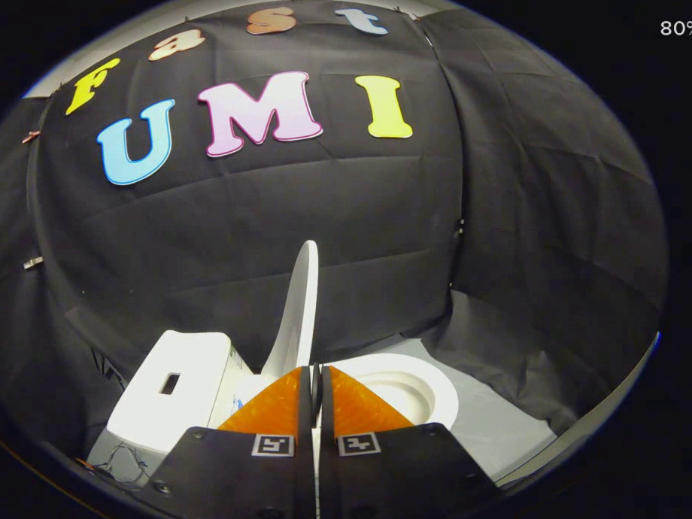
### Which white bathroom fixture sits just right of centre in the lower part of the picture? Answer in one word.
Toilet

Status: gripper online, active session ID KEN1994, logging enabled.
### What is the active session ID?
The active session ID is KEN1994.

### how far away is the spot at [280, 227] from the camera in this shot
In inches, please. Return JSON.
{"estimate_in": 31.5}

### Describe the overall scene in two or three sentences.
A gripper with two orange fingers points towards a white toilet with its lid raised, with a white stool-like object to the left. Black fabric covers the walls behind, and colourful letters on it spell "Fast UMI".

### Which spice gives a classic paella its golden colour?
Saffron

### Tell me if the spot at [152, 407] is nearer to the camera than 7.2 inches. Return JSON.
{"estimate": false}

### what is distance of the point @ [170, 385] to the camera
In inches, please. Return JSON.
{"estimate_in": 12.7}

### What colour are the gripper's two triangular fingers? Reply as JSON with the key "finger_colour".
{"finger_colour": "orange"}

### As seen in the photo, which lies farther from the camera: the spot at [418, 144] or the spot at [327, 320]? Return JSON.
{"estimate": "spot at [327, 320]"}

